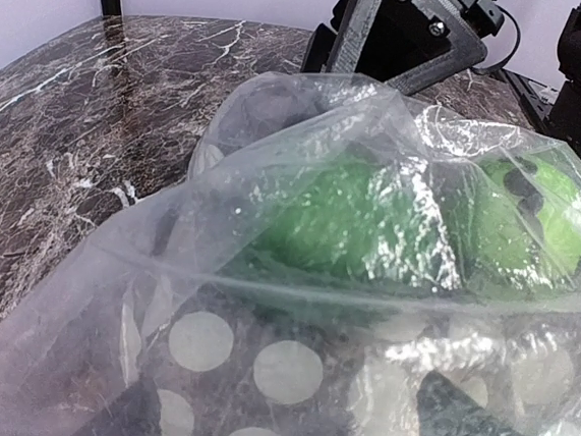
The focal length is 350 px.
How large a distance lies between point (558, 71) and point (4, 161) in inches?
30.51

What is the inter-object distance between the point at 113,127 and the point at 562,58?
44.9 centimetres

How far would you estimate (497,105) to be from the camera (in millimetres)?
360

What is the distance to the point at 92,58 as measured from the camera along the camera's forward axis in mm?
355

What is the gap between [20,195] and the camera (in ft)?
0.633

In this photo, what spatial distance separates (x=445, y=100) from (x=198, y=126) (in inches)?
10.30

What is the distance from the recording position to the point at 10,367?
11.7 centimetres

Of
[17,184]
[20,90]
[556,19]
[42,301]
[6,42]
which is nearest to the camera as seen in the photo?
[42,301]

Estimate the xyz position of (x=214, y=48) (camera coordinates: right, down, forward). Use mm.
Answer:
(-91, -204, 380)

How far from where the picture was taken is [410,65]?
0.458ft

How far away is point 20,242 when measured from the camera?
0.167 m

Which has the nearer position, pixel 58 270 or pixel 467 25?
pixel 467 25

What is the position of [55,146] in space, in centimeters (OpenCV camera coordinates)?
(-18.8, -5.7, 23.1)

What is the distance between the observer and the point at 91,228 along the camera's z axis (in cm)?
18.2

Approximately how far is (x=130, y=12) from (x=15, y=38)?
26.2cm

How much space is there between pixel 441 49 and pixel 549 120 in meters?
0.318

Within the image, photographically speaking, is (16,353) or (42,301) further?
(42,301)

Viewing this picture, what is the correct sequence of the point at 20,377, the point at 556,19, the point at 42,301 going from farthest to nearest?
the point at 556,19 > the point at 42,301 > the point at 20,377

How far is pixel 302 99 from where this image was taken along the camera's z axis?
0.386ft

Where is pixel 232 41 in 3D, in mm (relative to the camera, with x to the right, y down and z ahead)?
(-73, -224, 400)

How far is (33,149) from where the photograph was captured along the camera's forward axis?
22.7cm

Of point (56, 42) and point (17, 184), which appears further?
point (56, 42)

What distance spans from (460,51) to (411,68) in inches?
0.95
